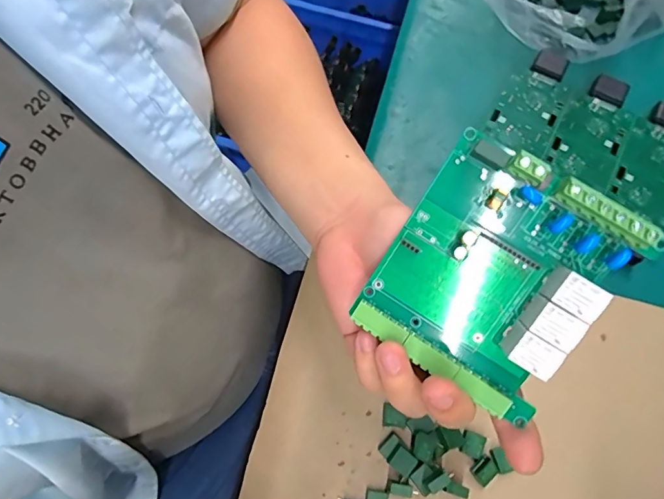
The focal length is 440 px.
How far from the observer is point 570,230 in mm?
221

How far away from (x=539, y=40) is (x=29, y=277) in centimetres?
48.2

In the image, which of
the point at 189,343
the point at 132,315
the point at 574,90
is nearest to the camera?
the point at 132,315

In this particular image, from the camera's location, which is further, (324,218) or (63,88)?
(324,218)

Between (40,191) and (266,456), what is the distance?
23.6 cm

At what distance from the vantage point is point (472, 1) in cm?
49.4

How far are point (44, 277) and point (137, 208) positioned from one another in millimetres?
61

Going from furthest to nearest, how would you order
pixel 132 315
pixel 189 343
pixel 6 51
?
1. pixel 189 343
2. pixel 132 315
3. pixel 6 51

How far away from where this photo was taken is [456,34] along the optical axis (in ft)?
1.574

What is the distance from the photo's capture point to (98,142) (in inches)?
8.64

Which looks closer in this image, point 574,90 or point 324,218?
point 324,218

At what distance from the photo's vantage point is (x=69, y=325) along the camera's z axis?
23.5 cm

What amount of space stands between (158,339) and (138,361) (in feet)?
0.061

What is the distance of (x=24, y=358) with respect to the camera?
22.0 centimetres

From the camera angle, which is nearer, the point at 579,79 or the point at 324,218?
the point at 324,218

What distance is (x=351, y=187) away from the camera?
279mm

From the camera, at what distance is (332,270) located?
0.275 m

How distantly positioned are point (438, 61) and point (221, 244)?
30.5 centimetres

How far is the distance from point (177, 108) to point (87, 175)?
0.060m

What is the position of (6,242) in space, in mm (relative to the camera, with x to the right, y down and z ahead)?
(-151, -3, 200)

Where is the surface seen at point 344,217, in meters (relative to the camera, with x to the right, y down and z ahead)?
(0.007, -0.019, 0.273)

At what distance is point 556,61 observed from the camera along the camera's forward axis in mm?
447

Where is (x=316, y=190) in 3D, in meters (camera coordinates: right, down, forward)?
(-0.010, -0.039, 0.295)
